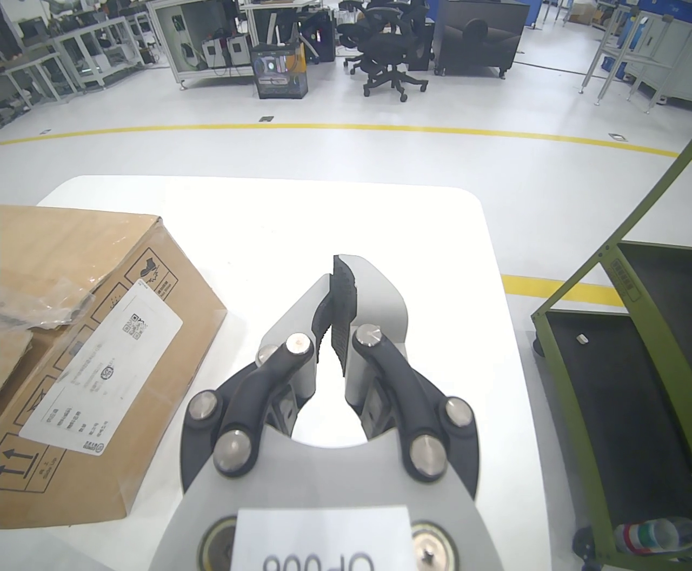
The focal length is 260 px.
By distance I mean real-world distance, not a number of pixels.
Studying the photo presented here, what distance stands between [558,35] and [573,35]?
0.34 m

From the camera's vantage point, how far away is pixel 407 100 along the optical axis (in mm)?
2343

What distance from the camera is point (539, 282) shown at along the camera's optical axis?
1096 millimetres

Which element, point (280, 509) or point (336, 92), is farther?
point (336, 92)

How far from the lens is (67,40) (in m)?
3.07

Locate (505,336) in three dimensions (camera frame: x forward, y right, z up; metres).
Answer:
(0.310, 0.212, -0.073)

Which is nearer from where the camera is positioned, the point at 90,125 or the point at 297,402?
the point at 297,402

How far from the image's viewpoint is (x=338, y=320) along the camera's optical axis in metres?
0.11

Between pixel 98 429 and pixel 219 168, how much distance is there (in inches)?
75.32

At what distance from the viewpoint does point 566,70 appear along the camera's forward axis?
9.402 feet

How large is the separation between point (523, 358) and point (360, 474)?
112.0 cm

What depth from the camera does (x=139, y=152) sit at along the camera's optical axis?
2.04m

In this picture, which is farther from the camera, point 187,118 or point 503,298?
point 187,118

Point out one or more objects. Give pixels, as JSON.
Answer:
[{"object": "green cart", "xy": [621, 379]}]

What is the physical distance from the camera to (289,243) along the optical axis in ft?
1.40

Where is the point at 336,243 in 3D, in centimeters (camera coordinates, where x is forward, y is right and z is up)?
(42.0, 0.3, 5.3)

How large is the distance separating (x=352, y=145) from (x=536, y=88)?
7.713ft

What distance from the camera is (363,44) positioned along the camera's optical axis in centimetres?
228.2
